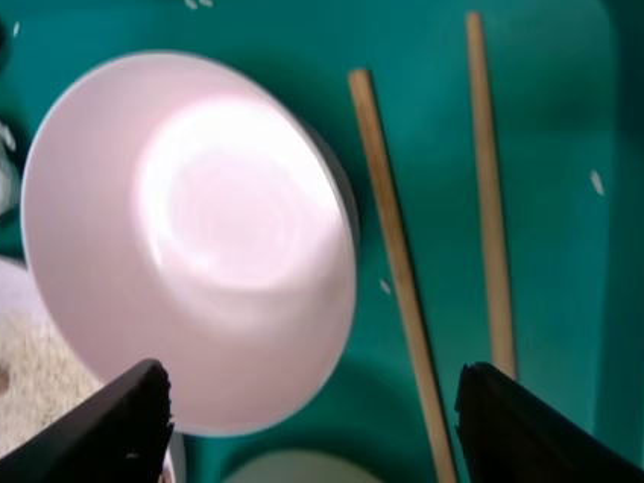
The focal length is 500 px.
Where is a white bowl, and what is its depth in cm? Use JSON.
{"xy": [187, 208], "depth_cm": 19.5}
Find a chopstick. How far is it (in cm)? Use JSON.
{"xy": [359, 79], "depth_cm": 16.4}
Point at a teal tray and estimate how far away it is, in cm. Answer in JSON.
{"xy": [336, 3], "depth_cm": 16.4}
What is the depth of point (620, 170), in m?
0.14
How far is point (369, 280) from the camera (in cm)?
18.1
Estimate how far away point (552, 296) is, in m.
0.16
